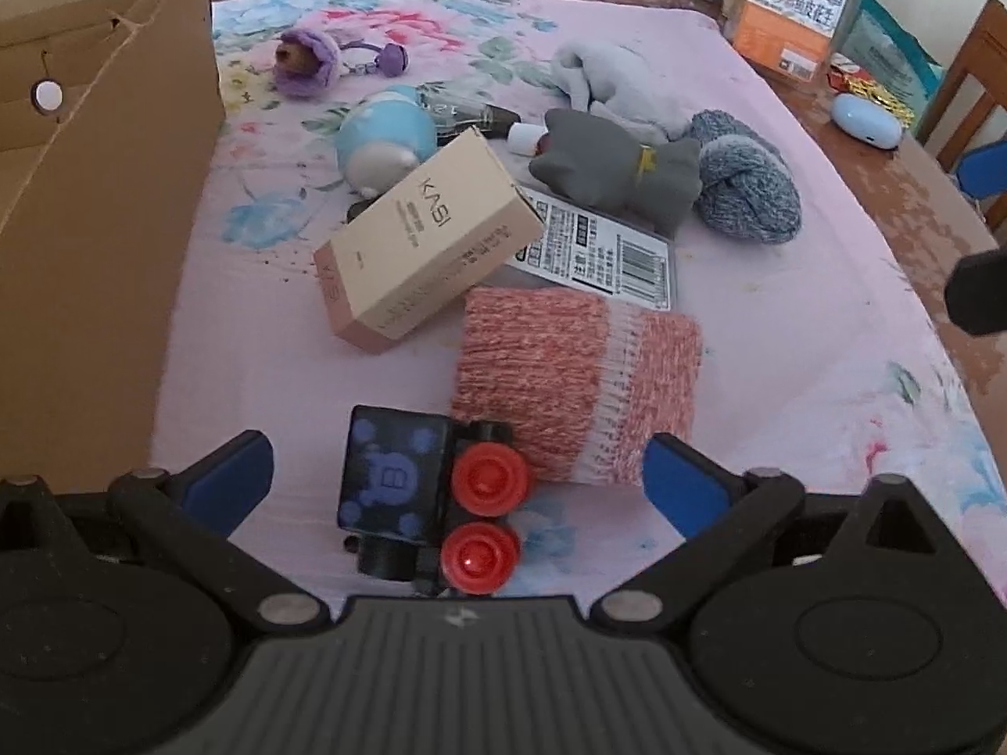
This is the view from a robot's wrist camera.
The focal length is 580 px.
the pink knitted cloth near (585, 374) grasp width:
7.5 cm
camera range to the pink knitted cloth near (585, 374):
17.1 cm
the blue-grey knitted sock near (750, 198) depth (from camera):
24.0 cm
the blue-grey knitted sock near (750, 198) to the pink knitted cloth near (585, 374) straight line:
13.6 cm
